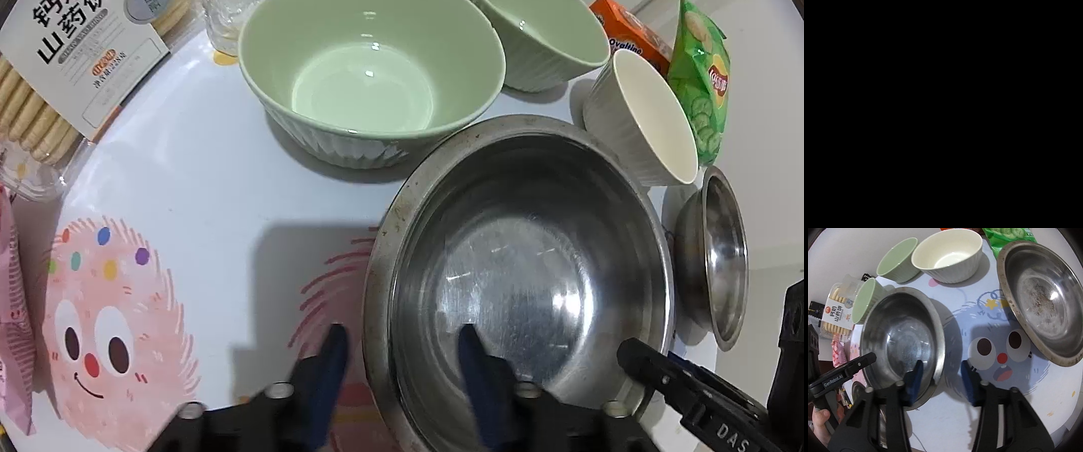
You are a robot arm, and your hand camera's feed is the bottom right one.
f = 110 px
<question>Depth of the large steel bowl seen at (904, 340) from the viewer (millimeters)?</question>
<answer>182 millimeters or so.</answer>
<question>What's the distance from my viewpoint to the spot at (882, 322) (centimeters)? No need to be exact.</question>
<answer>Maybe 18 centimeters.</answer>
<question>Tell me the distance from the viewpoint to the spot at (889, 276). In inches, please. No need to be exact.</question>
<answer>About 7 inches from the camera.</answer>
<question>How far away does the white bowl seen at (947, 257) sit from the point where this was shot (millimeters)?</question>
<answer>Looks like 171 millimeters.</answer>
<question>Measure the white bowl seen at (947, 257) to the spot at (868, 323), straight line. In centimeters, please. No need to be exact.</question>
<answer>Around 20 centimeters, point to point.</answer>
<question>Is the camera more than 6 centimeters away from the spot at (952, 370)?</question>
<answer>yes</answer>
